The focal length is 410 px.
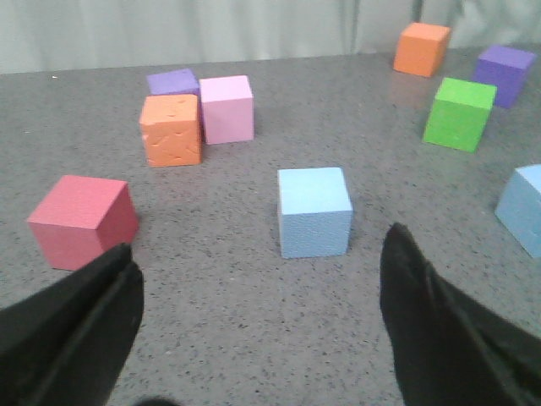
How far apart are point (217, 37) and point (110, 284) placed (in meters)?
0.658

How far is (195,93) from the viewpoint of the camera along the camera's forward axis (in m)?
0.511

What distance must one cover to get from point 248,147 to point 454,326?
45.2 centimetres

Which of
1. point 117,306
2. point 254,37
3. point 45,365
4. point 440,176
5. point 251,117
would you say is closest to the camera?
point 45,365

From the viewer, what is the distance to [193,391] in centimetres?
29.5

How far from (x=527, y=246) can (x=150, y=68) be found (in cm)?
59.4

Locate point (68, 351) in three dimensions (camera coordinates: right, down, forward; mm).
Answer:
(-36, 30, 74)

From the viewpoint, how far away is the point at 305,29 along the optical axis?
0.695 m

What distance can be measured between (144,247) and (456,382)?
0.357 metres

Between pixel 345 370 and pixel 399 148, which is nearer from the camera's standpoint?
pixel 345 370

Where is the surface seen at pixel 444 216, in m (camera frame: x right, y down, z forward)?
(0.174, 0.033, 0.419)

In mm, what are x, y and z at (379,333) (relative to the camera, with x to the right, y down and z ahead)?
(84, 117, 326)

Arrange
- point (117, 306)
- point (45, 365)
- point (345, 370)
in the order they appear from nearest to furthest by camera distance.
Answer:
point (45, 365), point (117, 306), point (345, 370)

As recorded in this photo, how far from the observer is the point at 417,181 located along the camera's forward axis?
463mm

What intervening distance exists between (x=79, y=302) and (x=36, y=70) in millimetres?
744

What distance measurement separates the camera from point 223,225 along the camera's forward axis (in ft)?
1.370

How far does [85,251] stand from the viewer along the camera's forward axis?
13.93 inches

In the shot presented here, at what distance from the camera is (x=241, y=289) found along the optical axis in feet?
1.177

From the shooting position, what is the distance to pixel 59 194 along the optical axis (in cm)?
36.3

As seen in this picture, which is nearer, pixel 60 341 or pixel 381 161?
pixel 60 341

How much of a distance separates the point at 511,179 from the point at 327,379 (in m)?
0.250

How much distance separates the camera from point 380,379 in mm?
299
